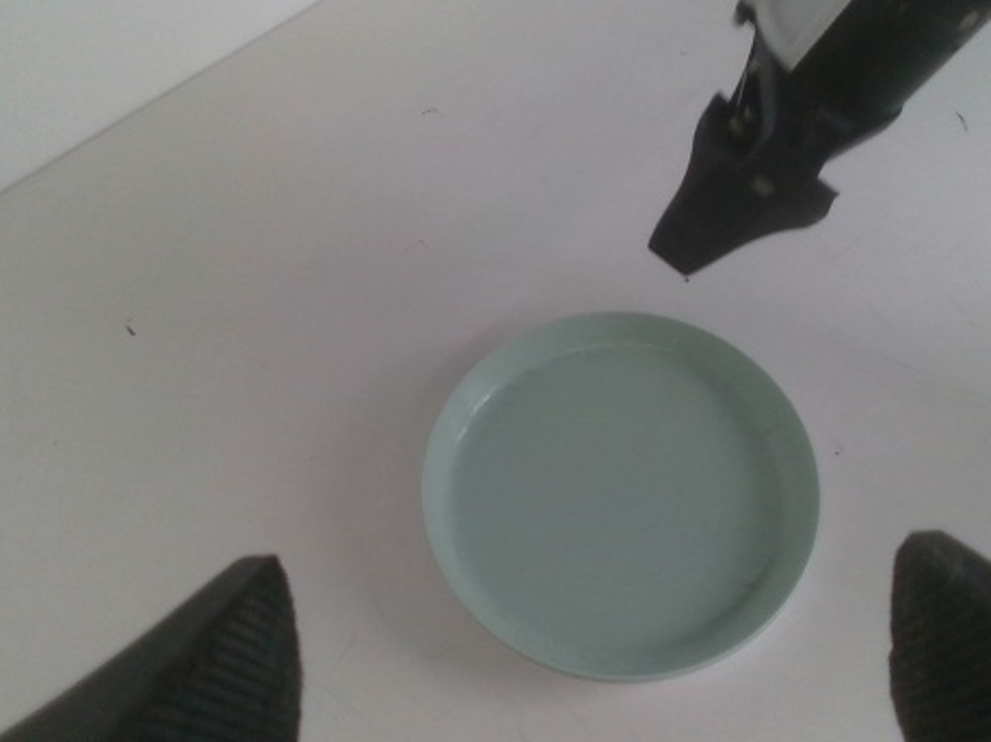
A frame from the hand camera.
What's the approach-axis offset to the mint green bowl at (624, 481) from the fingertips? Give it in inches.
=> Roughly 13.3 inches.
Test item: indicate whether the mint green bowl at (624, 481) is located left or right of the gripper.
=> Right.
